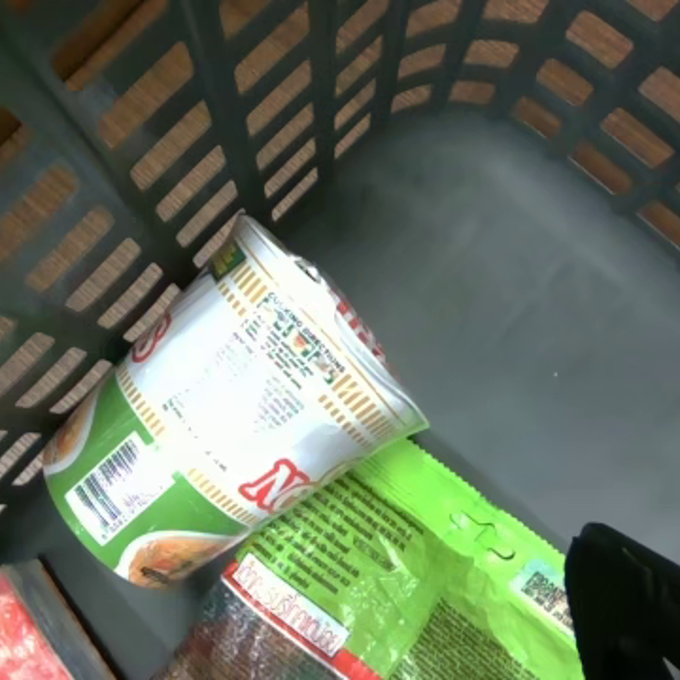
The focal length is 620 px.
- Splitting the picture with one vertical line so the green packet near <405, 548> and the noodle cup near <225, 408> land on different sides, which side gets the noodle cup near <225, 408>: left or right?
Options: left | right
- left
- Rotate the picture 90 degrees clockwise: which edge, bottom or top, is the noodle cup near <225, 408> now closer to?
Options: top | bottom
- top
